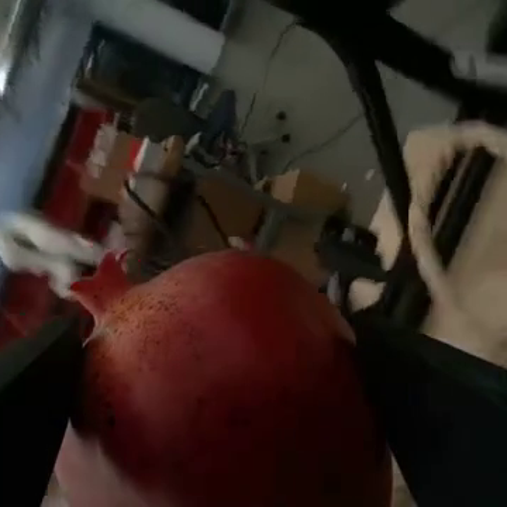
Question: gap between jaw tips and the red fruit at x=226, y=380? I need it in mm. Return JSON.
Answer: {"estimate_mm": 25}

